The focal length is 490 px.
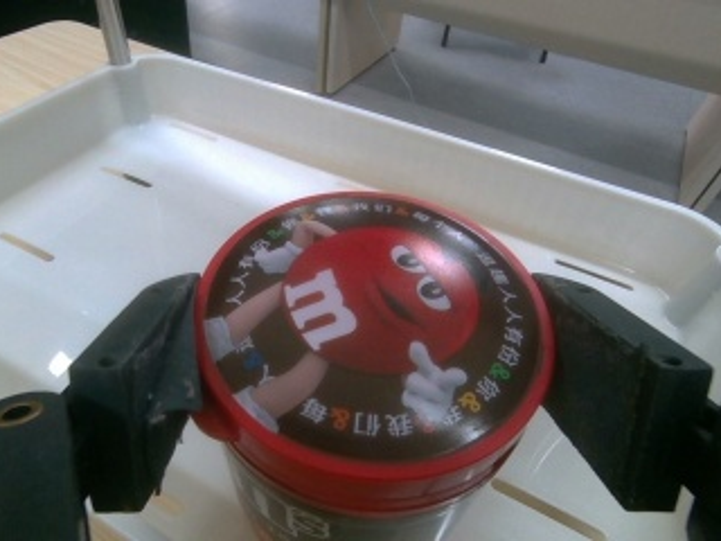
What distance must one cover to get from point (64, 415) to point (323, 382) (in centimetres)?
3.5

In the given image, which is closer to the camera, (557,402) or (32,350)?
(557,402)

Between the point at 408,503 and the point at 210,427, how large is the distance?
3.3cm

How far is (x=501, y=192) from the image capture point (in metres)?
0.243

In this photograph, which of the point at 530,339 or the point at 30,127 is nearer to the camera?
the point at 530,339

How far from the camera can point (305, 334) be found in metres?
0.080

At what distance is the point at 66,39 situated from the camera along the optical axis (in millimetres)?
444

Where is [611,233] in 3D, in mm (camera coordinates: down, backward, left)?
(-17, -234, -114)

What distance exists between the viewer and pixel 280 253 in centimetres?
9.3

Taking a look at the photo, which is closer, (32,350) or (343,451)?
(343,451)

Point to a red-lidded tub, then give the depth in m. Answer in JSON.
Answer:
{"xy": [372, 339], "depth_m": 0.080}

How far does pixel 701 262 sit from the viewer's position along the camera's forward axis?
8.40 inches

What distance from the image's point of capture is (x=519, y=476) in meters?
0.166

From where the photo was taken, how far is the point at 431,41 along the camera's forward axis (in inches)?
84.00

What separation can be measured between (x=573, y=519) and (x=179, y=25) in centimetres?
186.0

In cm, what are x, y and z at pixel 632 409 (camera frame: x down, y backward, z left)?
(2.0, -7.3, -3.8)

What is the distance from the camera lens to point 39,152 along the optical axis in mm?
233

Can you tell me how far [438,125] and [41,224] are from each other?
1.569 metres
